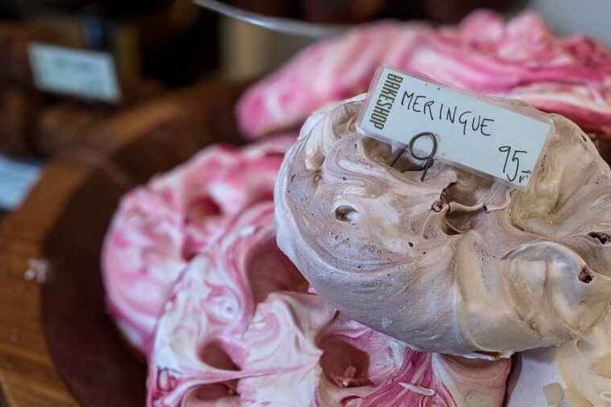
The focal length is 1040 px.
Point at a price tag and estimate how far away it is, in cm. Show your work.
Position in the image: (454, 125)
Opposite edges: (368, 95), (540, 155)
Apparent size = sqrt((540 - 368)^2 + (155 - 95)^2) = 182 px
Physical size ≈ 5.0 cm
Depth = focal length * physical size / apparent size = 1040 * 5.0 / 182 = 28.6 cm
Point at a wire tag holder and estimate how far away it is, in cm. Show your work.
Position in the image: (417, 157)
Opposite edges: (389, 166), (436, 140)
Apparent size = sqrt((436 - 389)^2 + (166 - 140)^2) = 54 px
Physical size ≈ 1.5 cm
Depth = focal length * physical size / apparent size = 1040 * 1.5 / 54 = 28.9 cm
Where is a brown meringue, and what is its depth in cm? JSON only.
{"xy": [454, 238], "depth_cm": 27.8}
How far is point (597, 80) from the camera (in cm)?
36.8
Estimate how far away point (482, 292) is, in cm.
27.2
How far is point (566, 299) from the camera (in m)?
0.276
